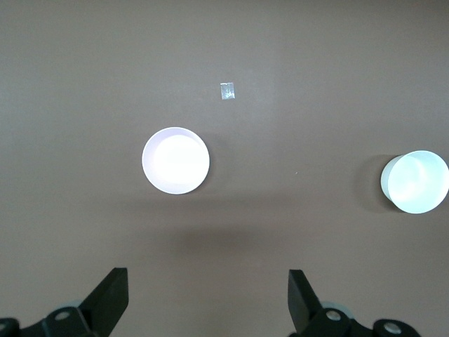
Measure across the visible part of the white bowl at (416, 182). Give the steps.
True size ≈ 11.9 cm
Edge pixels: (414, 151), (414, 213)
Size in the image = 213 - 151 = 62 px
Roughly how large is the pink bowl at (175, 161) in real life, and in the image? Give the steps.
True size ≈ 12.4 cm
Edge pixels: (176, 127), (176, 194)
Size in the image = 194 - 127 = 67 px
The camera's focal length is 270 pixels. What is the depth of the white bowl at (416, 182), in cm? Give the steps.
Distance from the camera = focal length · true size / size in the image = 270 · 11.9 / 62 = 51.8 cm
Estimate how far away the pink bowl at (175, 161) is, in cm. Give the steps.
Distance from the camera = focal length · true size / size in the image = 270 · 12.4 / 67 = 50.0 cm
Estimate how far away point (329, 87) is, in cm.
51.7
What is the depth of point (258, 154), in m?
0.529
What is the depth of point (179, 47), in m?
0.502
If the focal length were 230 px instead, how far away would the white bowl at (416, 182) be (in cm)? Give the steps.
Distance from the camera = focal length · true size / size in the image = 230 · 11.9 / 62 = 44.1 cm
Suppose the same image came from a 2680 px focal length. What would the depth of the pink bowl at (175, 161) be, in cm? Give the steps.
Distance from the camera = focal length · true size / size in the image = 2680 · 12.4 / 67 = 496.0 cm
